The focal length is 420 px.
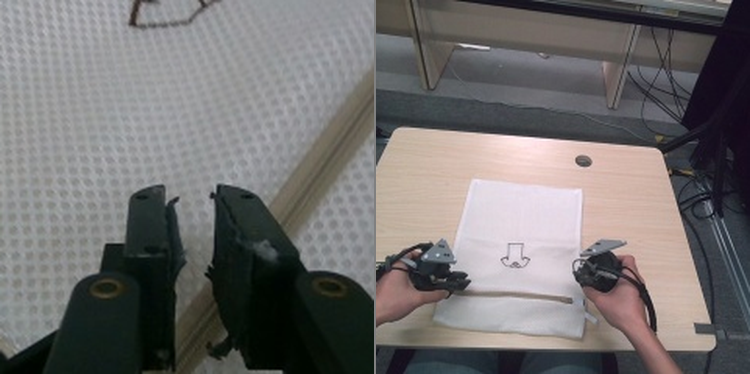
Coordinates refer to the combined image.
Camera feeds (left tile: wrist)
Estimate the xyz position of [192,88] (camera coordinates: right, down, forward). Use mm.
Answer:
(2, -37, 162)

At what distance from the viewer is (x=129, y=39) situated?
168 mm

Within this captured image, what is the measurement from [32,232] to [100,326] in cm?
8.0

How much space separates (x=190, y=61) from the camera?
0.167 metres

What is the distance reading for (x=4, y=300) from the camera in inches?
4.20

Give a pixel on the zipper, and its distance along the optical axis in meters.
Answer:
[371,115], 0.152 meters

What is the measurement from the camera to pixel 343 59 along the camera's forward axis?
161mm

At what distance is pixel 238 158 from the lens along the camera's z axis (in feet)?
0.447

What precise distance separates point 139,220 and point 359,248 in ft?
0.221

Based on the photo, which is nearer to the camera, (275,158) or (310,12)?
(275,158)

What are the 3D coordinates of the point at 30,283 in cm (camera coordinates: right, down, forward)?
(-4.3, 2.6, 11.2)

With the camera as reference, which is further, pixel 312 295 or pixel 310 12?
pixel 310 12

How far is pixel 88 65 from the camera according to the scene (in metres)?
0.161

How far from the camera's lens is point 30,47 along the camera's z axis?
0.160 metres

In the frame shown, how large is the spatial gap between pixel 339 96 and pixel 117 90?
81mm

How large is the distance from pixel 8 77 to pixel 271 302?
0.128m

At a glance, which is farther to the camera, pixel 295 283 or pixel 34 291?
pixel 34 291

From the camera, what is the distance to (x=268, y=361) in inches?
3.07
